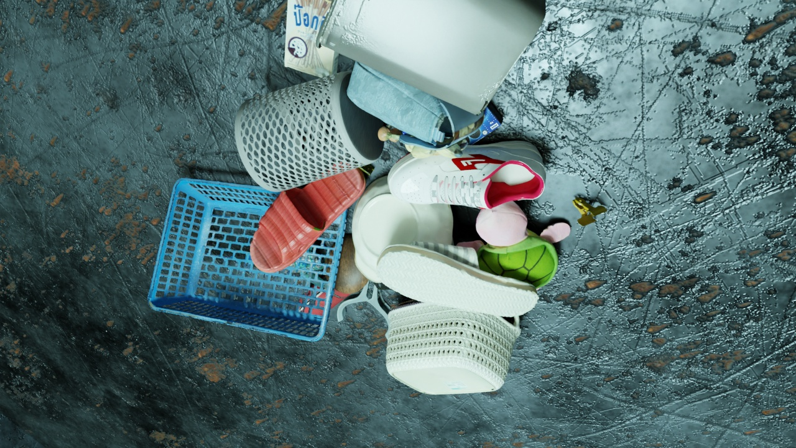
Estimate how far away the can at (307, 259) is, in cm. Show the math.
Edge pixels: (289, 267), (319, 240)
Physical span parallel to the image plane ~ 8.0 cm
Span in pixels = sqrt((319 - 289)**2 + (267 - 240)**2) = 40 px
Focal length ~ 570 px
Depth = focal length * physical span / span in pixels = 570 * 8.0 / 40 = 114.0 cm
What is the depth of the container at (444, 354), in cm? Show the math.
Edge pixels: (385, 335), (519, 335)
Physical span parallel to the image plane ~ 24.6 cm
Span in pixels = 519 - 385 = 134 px
Depth = focal length * physical span / span in pixels = 570 * 24.6 / 134 = 104.6 cm
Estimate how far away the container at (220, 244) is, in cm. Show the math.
Edge pixels: (159, 242), (336, 278)
Physical span parallel to the image plane ~ 33.7 cm
Span in pixels = sqrt((336 - 159)**2 + (278 - 242)**2) = 181 px
Depth = focal length * physical span / span in pixels = 570 * 33.7 / 181 = 106.1 cm
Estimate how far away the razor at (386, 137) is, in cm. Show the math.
Edge pixels: (389, 127), (363, 173)
Physical span parallel to the image plane ~ 8.7 cm
Span in pixels = sqrt((389 - 363)**2 + (173 - 127)**2) = 53 px
Depth = focal length * physical span / span in pixels = 570 * 8.7 / 53 = 93.6 cm
